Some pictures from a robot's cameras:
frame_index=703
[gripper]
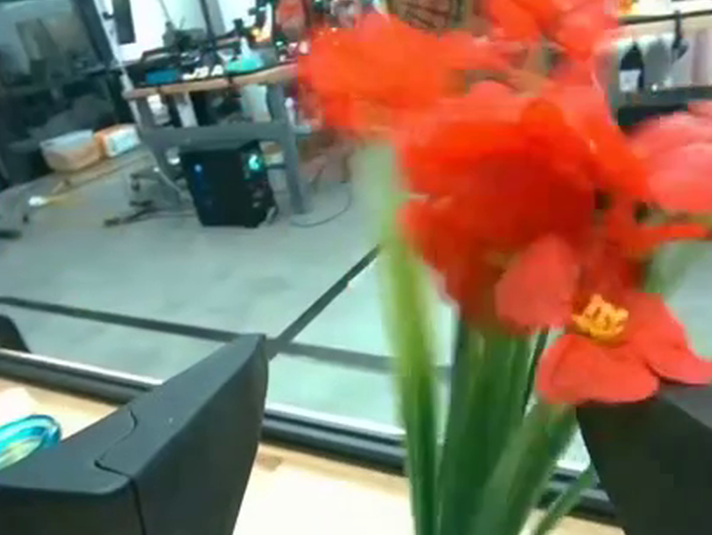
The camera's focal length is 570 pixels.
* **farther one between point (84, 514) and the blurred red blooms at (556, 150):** The blurred red blooms at (556, 150).
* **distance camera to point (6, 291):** 3.2 metres.
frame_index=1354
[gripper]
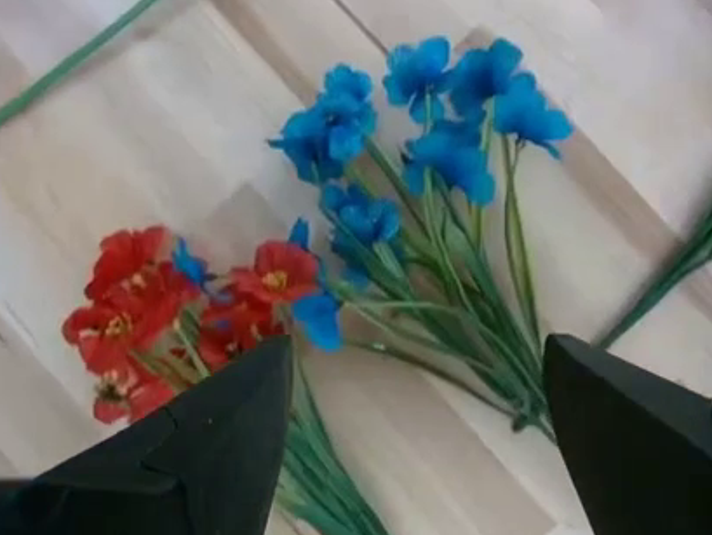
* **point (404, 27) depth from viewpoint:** 0.3 metres.
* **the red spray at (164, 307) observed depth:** 0.2 metres.
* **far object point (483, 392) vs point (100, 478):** Point (483, 392).
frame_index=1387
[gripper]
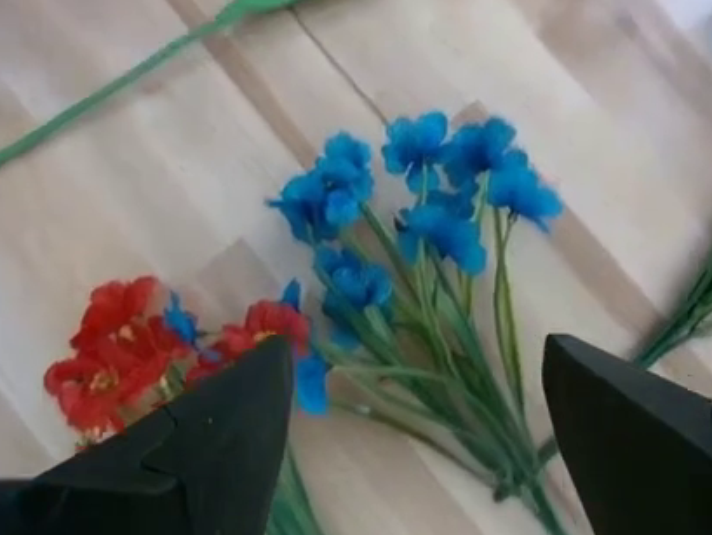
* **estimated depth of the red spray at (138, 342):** 0.2 metres.
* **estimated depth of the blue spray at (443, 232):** 0.2 metres.
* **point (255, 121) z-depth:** 0.3 metres.
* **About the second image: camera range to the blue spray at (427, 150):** 0.2 metres.
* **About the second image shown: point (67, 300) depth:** 0.3 metres.
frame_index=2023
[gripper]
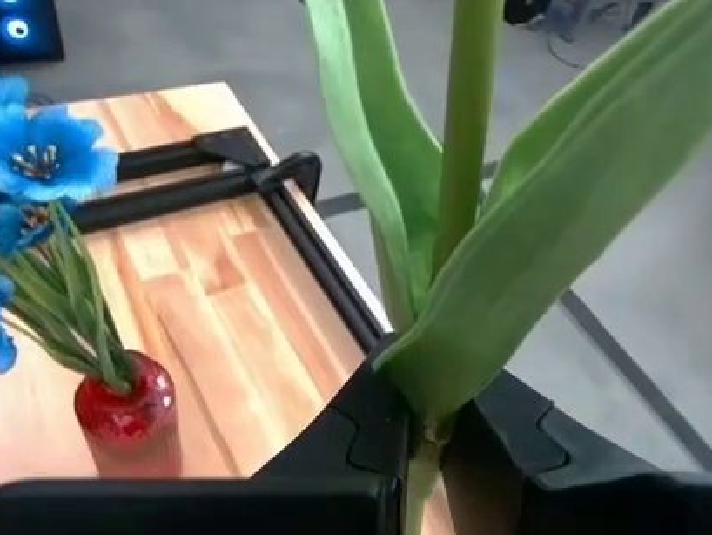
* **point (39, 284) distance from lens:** 0.2 metres.
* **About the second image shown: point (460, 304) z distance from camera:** 0.2 metres.
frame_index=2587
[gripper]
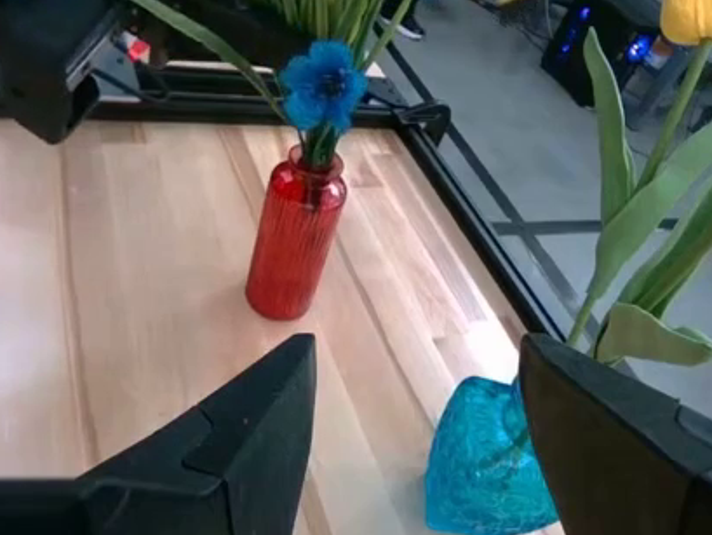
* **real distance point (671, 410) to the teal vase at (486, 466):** 0.2 metres.
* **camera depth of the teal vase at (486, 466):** 0.3 metres.
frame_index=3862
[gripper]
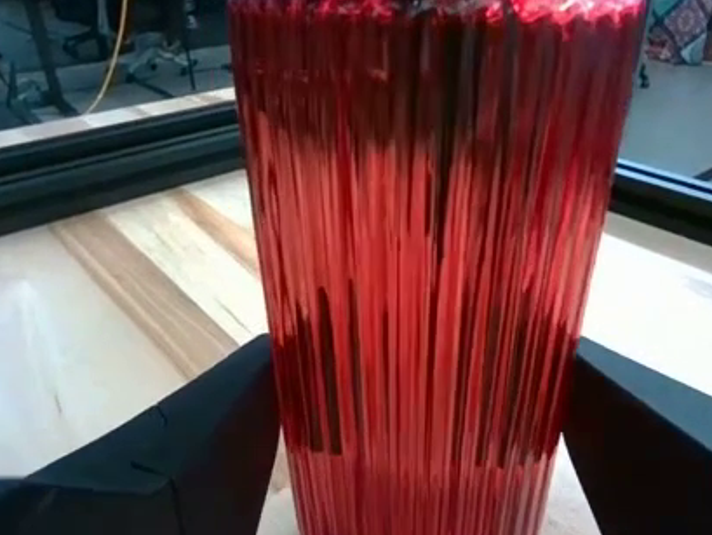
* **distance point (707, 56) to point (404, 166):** 4.6 metres.
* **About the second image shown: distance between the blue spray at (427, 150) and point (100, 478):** 0.2 metres.
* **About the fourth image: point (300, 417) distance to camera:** 0.4 metres.
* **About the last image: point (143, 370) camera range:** 0.2 metres.
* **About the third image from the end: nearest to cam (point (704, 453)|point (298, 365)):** Point (298, 365).
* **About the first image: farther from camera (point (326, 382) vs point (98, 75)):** Point (98, 75).
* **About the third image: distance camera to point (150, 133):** 0.3 metres.
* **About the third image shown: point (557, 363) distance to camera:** 0.1 metres.
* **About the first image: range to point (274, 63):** 3.4 metres.
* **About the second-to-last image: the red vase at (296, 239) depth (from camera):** 0.4 metres.
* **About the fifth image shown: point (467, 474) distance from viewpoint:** 0.3 metres.
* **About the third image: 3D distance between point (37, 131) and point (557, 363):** 0.3 metres.
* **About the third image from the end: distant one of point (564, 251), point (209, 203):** Point (209, 203).
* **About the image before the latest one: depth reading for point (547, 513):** 0.3 metres.
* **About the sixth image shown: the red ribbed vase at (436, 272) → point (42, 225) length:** 0.3 metres.
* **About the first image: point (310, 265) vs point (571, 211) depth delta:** 2.7 metres.
